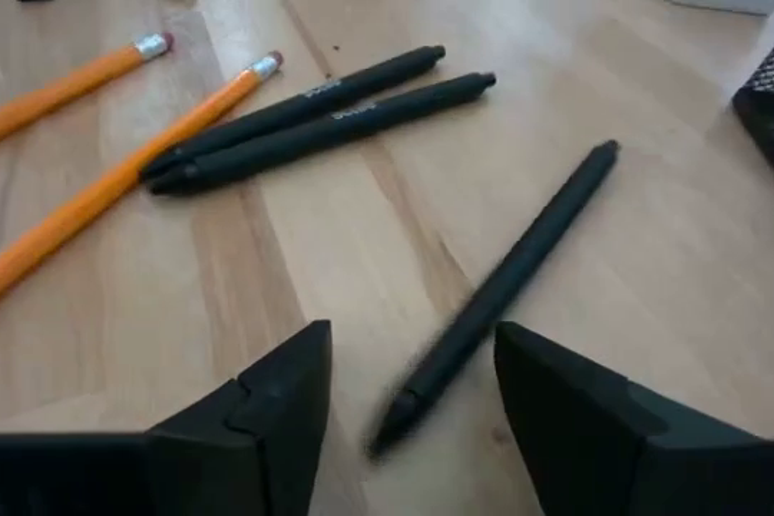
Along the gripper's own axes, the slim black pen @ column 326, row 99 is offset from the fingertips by 2.6 cm left, 5.1 cm up and 8.8 cm forward.
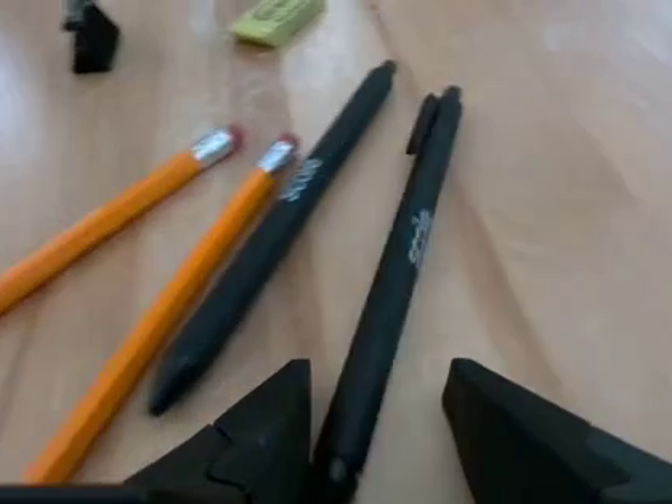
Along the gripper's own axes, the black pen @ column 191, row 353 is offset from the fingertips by 3.7 cm left, 1.1 cm up and 0.9 cm back.
